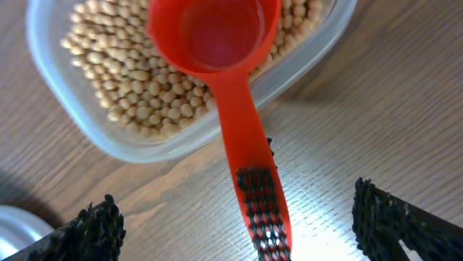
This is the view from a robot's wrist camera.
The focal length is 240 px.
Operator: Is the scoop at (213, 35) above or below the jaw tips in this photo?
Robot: above
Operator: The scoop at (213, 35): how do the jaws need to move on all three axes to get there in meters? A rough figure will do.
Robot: 0.01 to the left, 0.06 up and 0.07 forward
